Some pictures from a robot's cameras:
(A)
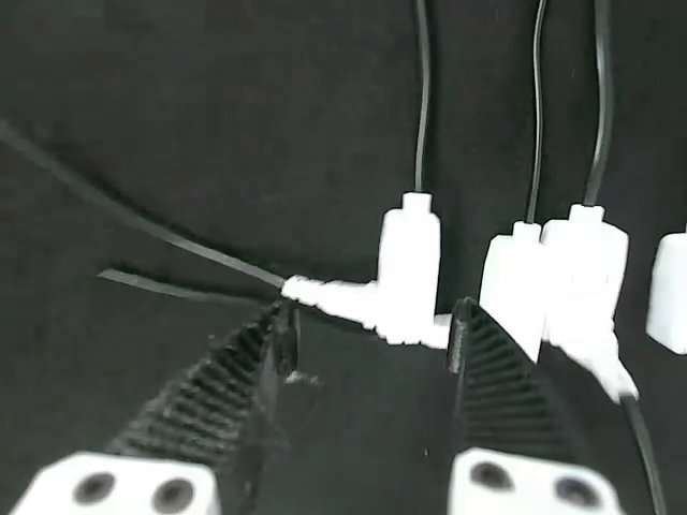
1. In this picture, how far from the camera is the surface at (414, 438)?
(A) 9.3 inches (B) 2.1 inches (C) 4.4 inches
(A)
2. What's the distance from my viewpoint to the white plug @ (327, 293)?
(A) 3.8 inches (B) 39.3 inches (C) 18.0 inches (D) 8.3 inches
(D)
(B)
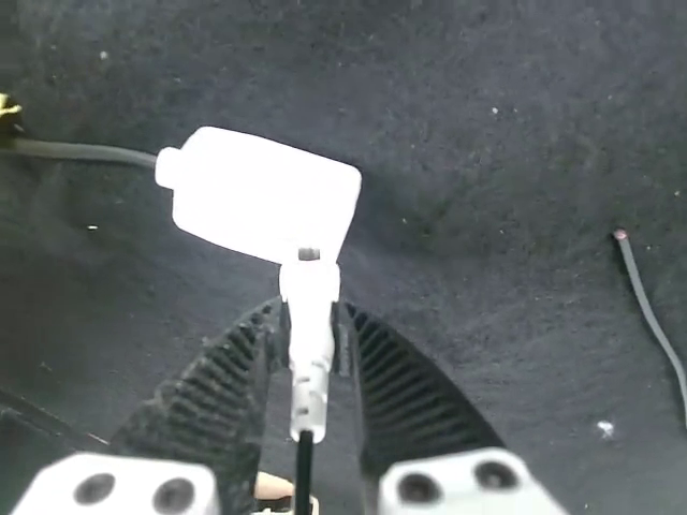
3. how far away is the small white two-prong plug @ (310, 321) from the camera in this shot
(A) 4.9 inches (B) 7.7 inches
(A)
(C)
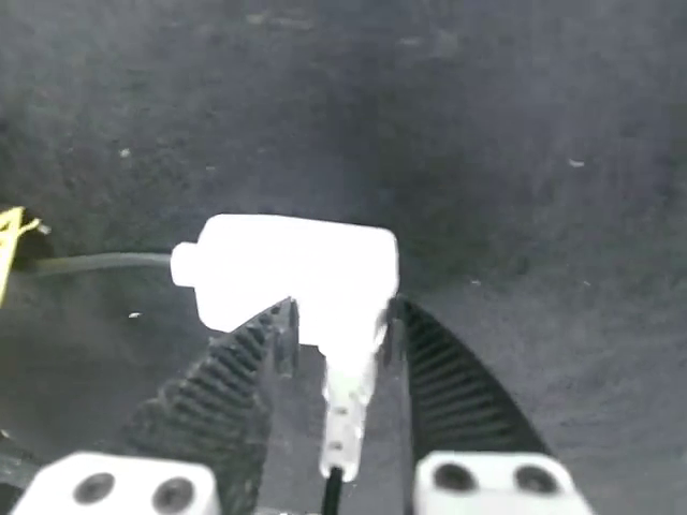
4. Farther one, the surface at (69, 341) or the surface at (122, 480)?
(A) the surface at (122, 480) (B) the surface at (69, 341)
(B)
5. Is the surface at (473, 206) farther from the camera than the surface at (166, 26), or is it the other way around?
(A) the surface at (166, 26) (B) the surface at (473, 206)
(B)
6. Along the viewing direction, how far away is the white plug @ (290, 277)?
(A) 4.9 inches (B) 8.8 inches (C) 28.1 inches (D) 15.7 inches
(A)
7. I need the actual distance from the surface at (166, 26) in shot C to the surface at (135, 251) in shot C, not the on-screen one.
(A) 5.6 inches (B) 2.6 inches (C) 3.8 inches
(B)
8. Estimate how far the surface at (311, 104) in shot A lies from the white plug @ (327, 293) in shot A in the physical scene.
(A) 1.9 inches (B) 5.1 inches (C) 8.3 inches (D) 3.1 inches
(D)
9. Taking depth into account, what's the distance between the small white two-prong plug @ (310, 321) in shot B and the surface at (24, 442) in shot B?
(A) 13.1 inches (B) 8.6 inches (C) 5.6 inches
(B)
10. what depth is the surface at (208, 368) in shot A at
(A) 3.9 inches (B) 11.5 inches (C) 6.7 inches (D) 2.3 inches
(A)
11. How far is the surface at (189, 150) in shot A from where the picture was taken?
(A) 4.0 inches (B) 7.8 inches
(B)
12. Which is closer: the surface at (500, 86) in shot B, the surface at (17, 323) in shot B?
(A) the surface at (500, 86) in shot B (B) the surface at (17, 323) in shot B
(A)
